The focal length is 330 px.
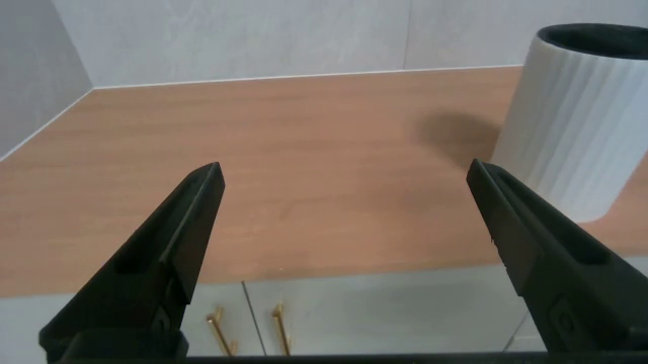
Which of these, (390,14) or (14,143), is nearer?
(14,143)

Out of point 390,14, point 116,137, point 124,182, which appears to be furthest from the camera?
point 390,14

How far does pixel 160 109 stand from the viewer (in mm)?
694

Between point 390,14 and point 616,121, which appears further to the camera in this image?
point 390,14

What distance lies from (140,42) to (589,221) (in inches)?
35.56

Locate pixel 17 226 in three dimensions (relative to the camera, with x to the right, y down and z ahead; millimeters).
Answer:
(-394, 54, 422)

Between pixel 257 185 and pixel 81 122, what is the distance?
1.455ft

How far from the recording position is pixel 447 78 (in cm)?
80.9

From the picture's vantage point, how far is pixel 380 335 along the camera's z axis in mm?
487

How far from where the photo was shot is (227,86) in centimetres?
79.3

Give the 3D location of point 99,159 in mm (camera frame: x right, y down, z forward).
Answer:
(-371, -43, 545)

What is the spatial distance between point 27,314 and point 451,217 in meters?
0.504

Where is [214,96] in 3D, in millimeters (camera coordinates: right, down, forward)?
(-246, -199, 744)

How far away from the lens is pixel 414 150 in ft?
1.784

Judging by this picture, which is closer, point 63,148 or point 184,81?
point 63,148

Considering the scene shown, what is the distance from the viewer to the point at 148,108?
0.700 meters

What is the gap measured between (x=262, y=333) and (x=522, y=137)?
0.419 meters

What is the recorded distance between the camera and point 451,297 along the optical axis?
0.430 metres

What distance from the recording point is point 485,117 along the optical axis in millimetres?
632

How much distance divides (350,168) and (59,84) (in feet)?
2.158

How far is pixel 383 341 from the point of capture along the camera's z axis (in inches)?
19.88

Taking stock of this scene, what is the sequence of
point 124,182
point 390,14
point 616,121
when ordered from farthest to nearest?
point 390,14 → point 124,182 → point 616,121

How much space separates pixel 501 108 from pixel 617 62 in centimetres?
37.4
